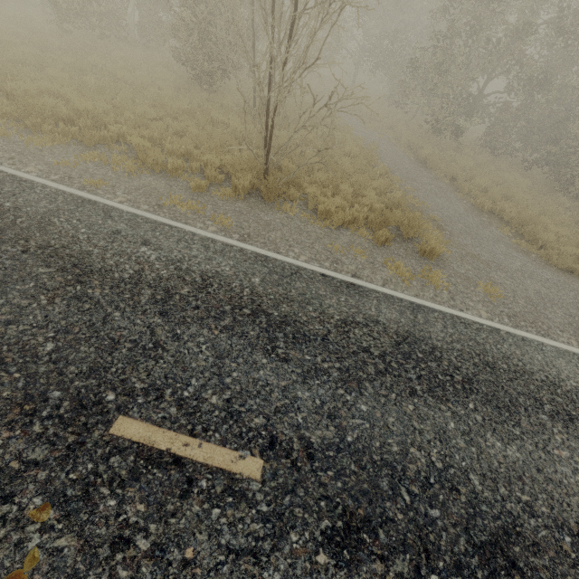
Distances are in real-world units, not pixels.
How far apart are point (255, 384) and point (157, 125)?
9.22m

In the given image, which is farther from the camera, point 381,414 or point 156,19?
point 156,19

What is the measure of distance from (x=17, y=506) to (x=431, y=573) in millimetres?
3496

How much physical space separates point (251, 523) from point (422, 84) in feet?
76.8

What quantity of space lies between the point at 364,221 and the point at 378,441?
6027 millimetres

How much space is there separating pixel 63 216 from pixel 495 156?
2321 centimetres

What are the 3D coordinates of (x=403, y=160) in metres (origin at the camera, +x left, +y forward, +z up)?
(-5.62, 14.33, 6.38)

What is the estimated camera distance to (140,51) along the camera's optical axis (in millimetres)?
15305

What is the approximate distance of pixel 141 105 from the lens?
10219mm

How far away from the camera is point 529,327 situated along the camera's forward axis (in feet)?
20.1

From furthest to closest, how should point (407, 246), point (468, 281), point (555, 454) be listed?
point (407, 246)
point (468, 281)
point (555, 454)

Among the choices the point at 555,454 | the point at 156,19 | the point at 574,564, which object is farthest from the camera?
the point at 156,19

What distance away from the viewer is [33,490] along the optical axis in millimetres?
2354

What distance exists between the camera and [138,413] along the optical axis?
9.63ft

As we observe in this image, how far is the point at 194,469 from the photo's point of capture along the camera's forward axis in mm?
2709

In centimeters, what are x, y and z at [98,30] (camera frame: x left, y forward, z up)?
(997, 1508, 1350)

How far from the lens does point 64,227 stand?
473 centimetres

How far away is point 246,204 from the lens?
7.15m

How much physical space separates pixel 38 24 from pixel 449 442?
76.6ft

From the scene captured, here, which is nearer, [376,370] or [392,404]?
[392,404]

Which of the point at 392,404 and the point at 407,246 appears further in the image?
the point at 407,246

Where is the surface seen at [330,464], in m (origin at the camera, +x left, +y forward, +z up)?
(-0.43, 3.01, -1.82)

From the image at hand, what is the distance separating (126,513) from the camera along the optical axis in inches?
93.9
